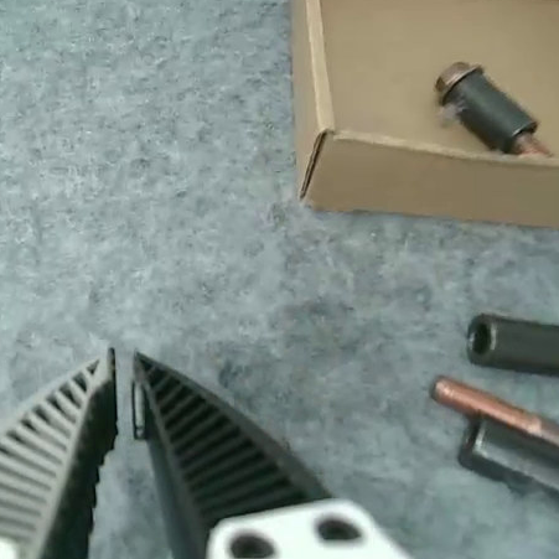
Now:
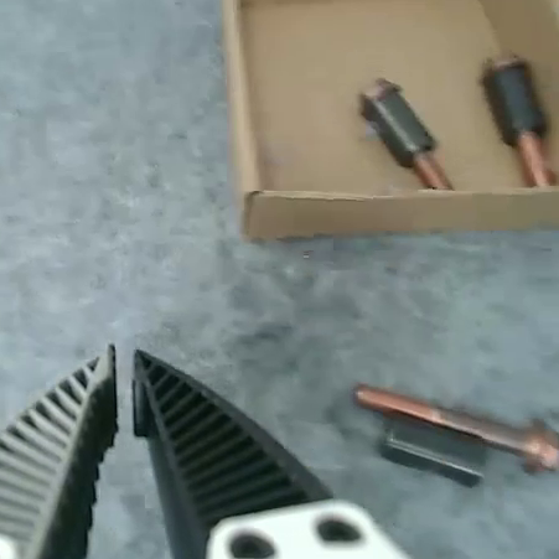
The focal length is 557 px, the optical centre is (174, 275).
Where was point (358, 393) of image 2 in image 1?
[438, 386]
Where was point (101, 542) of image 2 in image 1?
hidden
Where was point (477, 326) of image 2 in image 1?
out of view
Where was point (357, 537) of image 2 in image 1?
on the gripper
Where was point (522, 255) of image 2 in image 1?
out of view
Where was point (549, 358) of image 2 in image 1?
out of view
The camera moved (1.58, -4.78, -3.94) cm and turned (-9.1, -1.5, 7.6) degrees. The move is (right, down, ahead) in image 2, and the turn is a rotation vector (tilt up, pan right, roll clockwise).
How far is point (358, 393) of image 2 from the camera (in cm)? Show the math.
Same point in image 1: (438, 386)
Lens distortion: small
Without the rotation = (438, 386) rotated by (9.1, 1.5, -7.6) degrees = (459, 261)
Shift in y = 261 - 393 = -132 px
Pixels from centre = 261 - 275 = -14 px
Depth = (focal length * move down - pixels from centre * move ahead) / shift = (557 * (-4.78) - (-14) * (-3.94)) / (-132) = (-2662.46 - 55.16) / (-132) = -2717.62 / (-132) = 20.6 cm
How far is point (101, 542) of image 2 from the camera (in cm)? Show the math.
Same point in image 1: hidden, so can't triangulate
Depth ≈ 20.7 cm
